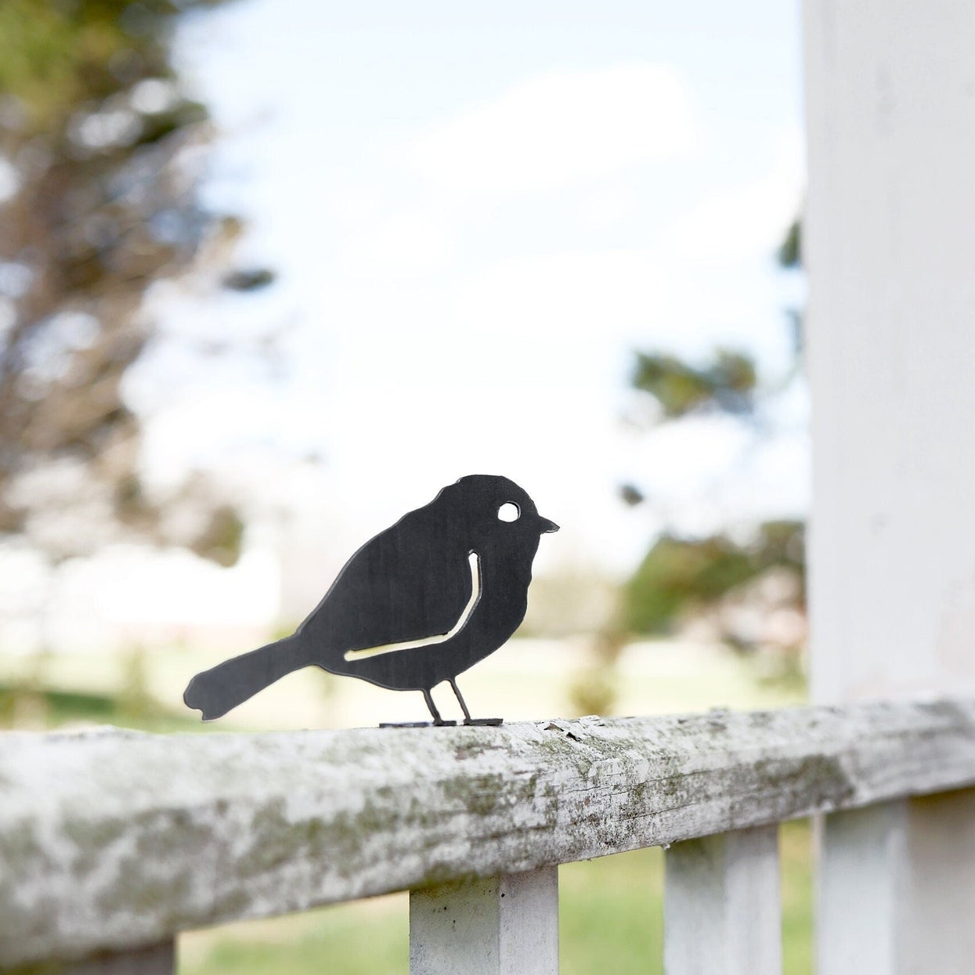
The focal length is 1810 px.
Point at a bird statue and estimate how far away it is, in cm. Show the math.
Pixel: (409, 602)
Endpoints: (205, 718), (548, 521)
Apparent size = sqrt((548 - 205)^2 + (718 - 521)^2) = 396 px
True size: about 14.0 cm
Depth = focal length * true size / apparent size = 1810 * 14.0 / 396 = 64.0 cm
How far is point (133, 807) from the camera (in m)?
0.504
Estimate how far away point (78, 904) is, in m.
0.486
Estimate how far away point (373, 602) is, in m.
0.628
